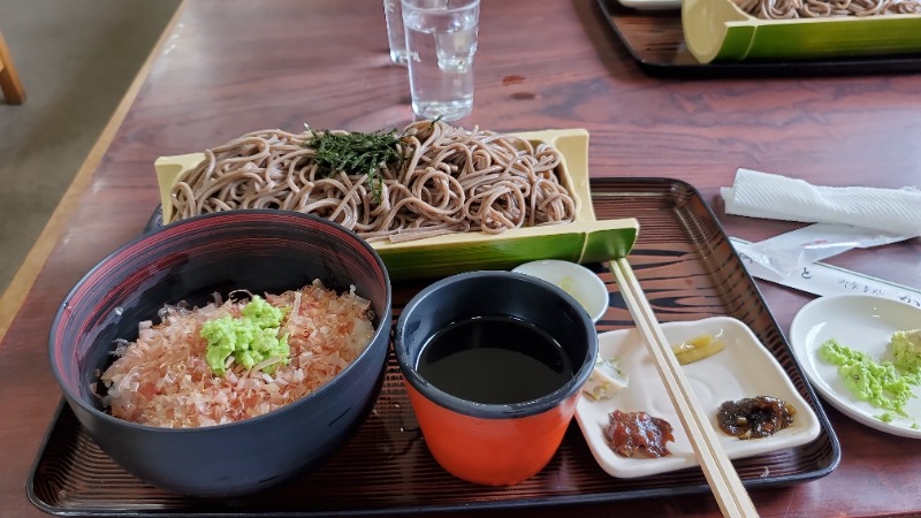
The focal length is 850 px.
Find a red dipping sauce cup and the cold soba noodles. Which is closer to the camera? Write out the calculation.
Red dipping sauce cup: at (465, 391), depth ≈ 35.3 cm
Cold soba noodles: at (393, 190), depth ≈ 47.3 cm
Comparison: 35.3 < 47.3
Answer: red dipping sauce cup
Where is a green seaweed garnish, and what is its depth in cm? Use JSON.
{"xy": [358, 153], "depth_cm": 48.4}
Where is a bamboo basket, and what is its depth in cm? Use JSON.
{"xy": [479, 243], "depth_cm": 43.1}
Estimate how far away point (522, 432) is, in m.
0.33
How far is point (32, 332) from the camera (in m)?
0.43
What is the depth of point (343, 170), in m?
0.47
